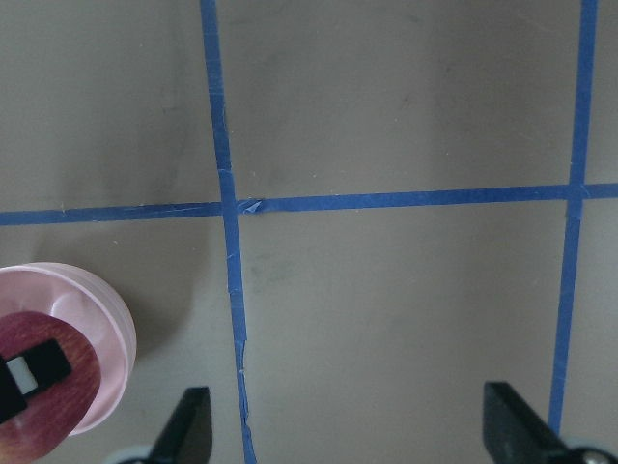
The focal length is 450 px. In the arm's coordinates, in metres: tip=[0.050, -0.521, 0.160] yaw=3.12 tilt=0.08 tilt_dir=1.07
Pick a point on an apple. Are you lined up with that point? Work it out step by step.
Apple: pixel (31, 434)
Spot straight below the gripper: (337, 277)
Error right in the picture ≈ -0.156 m
Error up in the picture ≈ -0.048 m
Picture right, in the arm's axes = (cos(yaw), sin(yaw)) = (cos(3.12), sin(3.12)) = (-1.000, 0.022)
Picture up, in the arm's axes = (-sin(yaw), cos(yaw)) = (-0.022, -1.000)
Move = error right × picture right + error up × picture up = -0.156 × (-1.000, 0.022) + (-0.048) × (-0.022, -1.000) = (0.157, 0.045) m
Goal = tip + move = (0.050, -0.521) + (0.157, 0.045) = (0.207, -0.476) m
Distance to move = √(0.157² + 0.045²) = 0.163 m
Lined up (within 0.02 m)? 0.163 ≥ 0.02, so no
